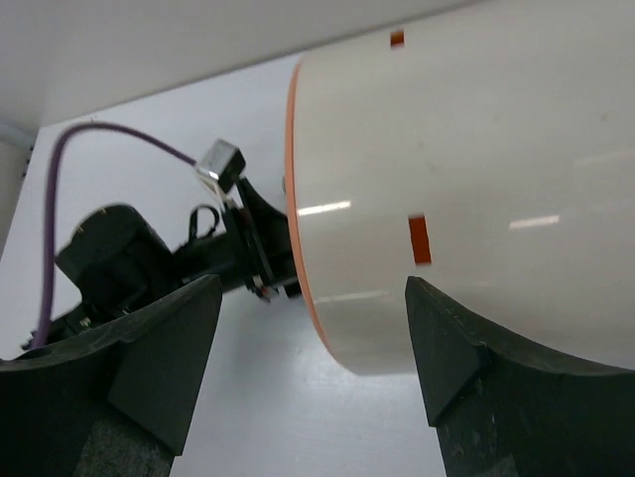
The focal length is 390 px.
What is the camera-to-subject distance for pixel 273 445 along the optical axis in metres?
0.409

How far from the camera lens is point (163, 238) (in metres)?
0.560

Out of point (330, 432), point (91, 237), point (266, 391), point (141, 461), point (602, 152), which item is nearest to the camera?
point (141, 461)

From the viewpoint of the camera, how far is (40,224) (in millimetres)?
685

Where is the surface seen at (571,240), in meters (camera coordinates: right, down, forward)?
(0.093, 0.002, 0.146)

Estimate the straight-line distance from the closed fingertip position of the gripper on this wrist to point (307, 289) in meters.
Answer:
0.034

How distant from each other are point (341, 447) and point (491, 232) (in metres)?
0.315

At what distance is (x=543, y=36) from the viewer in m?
0.172

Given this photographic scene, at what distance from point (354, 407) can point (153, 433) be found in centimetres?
32.8

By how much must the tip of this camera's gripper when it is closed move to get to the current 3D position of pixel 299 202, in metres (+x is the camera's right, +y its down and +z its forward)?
(-0.007, -0.035, 0.036)

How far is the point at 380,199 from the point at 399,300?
45 mm

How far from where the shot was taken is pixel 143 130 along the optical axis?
25.82 inches

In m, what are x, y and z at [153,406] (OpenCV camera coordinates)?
(-0.042, 0.042, 0.095)

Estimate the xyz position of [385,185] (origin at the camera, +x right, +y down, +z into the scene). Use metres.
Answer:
(0.026, -0.022, 0.172)

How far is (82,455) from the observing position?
71 millimetres

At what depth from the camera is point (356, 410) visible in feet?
1.275

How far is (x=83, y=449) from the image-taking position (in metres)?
0.071

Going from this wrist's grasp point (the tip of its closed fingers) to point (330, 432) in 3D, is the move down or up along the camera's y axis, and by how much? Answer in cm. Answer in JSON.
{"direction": "down", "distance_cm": 18.0}

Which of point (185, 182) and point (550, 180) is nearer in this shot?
point (550, 180)

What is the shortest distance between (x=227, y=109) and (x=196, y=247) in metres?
0.314

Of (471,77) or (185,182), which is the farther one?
(185,182)

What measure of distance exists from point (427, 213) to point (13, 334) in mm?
733

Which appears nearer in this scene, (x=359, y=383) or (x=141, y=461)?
(x=141, y=461)

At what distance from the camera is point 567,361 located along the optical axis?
7.0cm

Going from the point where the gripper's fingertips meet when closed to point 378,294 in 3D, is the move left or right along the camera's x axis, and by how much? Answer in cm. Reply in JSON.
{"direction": "right", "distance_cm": 2.9}

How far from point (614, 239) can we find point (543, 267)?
2.6 centimetres

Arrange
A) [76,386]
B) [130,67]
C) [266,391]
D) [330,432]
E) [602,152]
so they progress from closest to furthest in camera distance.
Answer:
1. [76,386]
2. [602,152]
3. [330,432]
4. [266,391]
5. [130,67]
